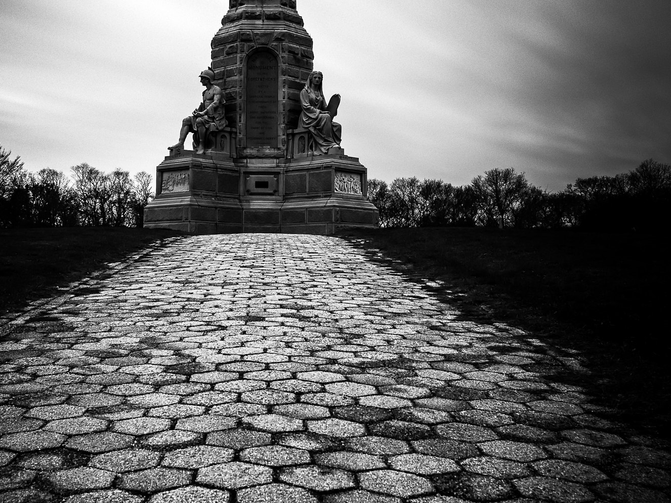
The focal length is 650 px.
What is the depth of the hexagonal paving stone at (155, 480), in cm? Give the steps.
Edges: (119, 485), (191, 475)
Real span ≈ 39.4 cm
Span in the image = sqrt((191 - 119)^2 + (485 - 475)^2) = 73 px
Distance from the camera = focal length * real span / span in the image = 650 * 39.4 / 73 = 350.8 cm
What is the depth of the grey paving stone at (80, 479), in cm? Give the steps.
Edges: (49, 482), (114, 474)
Real span ≈ 35.0 cm
Span in the image = sqrt((114 - 49)^2 + (482 - 474)^2) = 65 px
Distance from the camera = focal length * real span / span in the image = 650 * 35.0 / 65 = 350.0 cm
